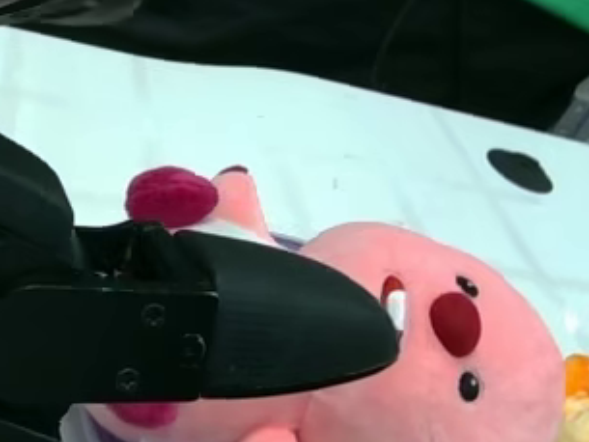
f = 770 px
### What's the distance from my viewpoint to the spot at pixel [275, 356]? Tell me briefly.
Around 120 mm.

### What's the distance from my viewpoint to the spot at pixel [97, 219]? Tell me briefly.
Around 402 mm.

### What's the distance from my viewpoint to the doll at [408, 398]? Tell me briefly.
Around 266 mm.

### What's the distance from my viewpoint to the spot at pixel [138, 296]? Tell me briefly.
Around 104 mm.

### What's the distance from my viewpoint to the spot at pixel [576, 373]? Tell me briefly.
Around 441 mm.

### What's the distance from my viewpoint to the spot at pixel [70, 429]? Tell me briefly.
Around 301 mm.

